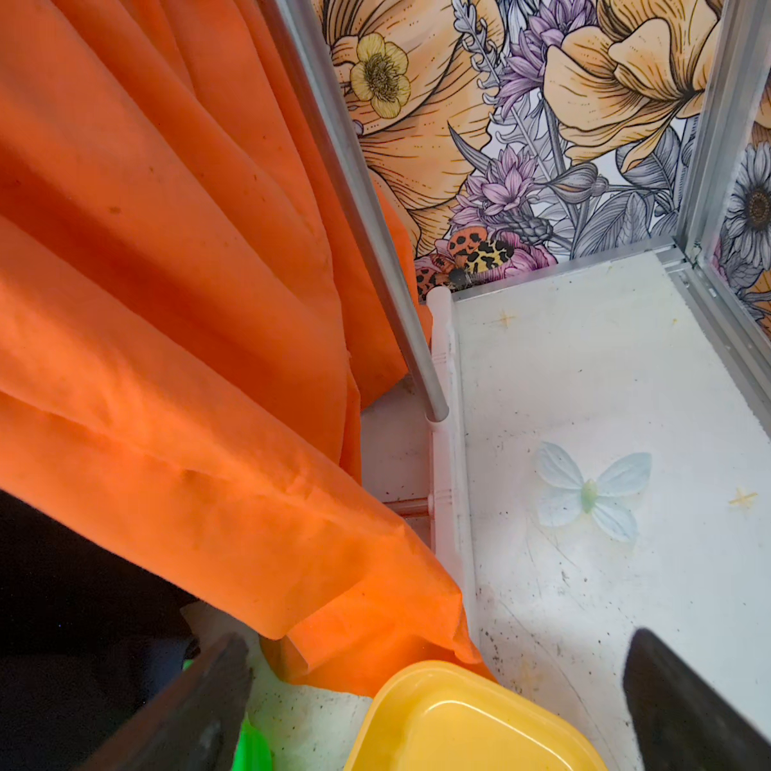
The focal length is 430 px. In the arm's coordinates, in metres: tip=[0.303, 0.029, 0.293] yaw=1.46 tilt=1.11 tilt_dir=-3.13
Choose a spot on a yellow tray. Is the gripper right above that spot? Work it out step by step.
Yellow tray: pixel (444, 721)
Going straight down, the gripper lands at: (522, 711)
Gap right in the image ≈ -0.063 m
Gap up in the image ≈ -0.003 m
Image right, in the arm's axes = (cos(yaw), sin(yaw)) = (cos(1.46), sin(1.46)) = (0.111, 0.994)
Image up, in the arm's axes = (-sin(yaw), cos(yaw)) = (-0.994, 0.111)
Move = gap right * image right + gap up * image up = -0.063 * (0.111, 0.994) + (-0.003) * (-0.994, 0.111) = (-0.004, -0.063) m
New position = tip + move = (0.303, 0.029) + (-0.004, -0.063) = (0.299, -0.034) m
Distance to move = sqrt((-0.004)^2 + (-0.063)^2) = 0.063 m
Lined up (within 0.02 m)? 0.063 >= 0.02, so no
